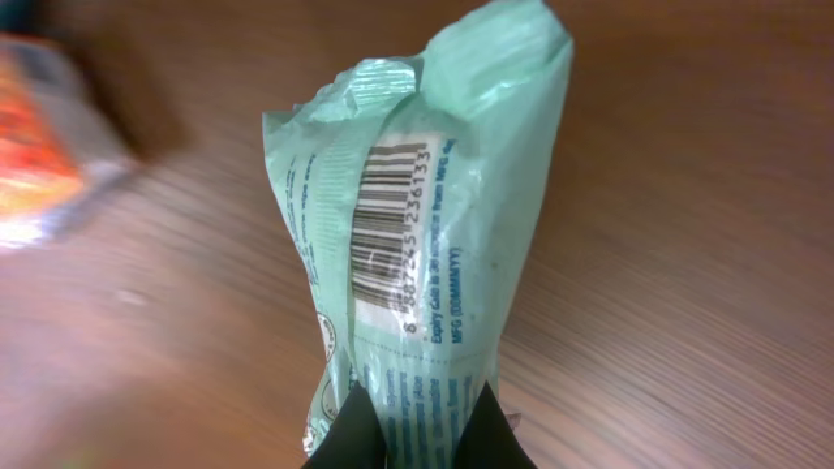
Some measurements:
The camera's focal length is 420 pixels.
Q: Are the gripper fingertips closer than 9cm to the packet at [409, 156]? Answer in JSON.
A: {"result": true}
